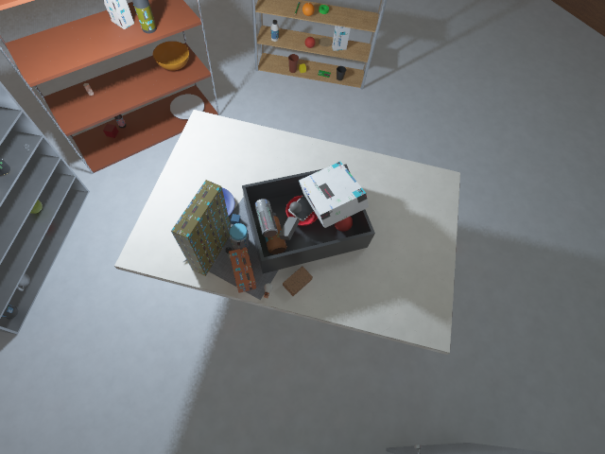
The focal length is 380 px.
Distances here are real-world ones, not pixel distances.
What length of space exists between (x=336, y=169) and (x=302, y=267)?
0.365 meters

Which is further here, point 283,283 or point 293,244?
point 293,244

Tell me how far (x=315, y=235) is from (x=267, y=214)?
0.705ft

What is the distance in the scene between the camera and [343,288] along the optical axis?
1.329 metres

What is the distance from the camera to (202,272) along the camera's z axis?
1292 millimetres

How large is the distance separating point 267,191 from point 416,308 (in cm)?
67.8

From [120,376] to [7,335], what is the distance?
0.581 m

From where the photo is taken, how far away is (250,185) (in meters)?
1.354

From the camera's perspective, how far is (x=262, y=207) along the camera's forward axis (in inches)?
51.92

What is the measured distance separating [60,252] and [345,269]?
5.030 feet

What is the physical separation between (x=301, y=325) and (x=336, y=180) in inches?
34.34

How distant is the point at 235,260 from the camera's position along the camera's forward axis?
4.178 ft

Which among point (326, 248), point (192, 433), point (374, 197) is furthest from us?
point (192, 433)

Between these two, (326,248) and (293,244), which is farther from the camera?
(293,244)

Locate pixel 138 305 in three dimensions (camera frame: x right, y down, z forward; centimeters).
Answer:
(-81.0, 39.0, 186.8)

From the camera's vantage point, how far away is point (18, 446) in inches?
61.98

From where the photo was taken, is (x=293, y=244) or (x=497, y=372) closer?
(x=293, y=244)

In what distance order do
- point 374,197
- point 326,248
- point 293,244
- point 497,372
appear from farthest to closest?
1. point 497,372
2. point 374,197
3. point 293,244
4. point 326,248

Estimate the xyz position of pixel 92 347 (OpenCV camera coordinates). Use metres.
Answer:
(-0.982, 0.563, 1.767)

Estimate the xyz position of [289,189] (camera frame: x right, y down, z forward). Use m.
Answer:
(-0.049, -0.143, 1.451)

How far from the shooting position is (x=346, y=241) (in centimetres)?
129.2

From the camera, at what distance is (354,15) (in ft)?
7.594

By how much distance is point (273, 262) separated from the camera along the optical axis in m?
1.268
